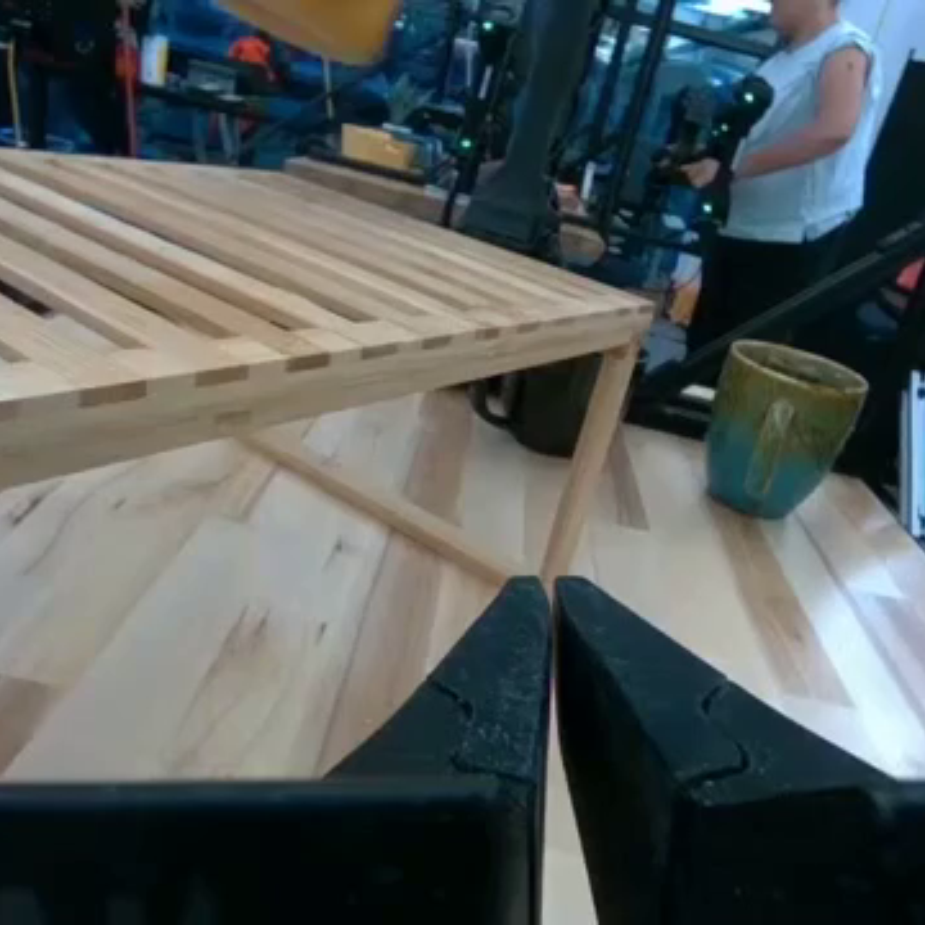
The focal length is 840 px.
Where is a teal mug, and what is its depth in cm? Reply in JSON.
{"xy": [787, 394], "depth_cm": 60.6}
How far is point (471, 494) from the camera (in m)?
0.556
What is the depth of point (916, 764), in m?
0.419
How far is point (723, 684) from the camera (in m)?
0.075
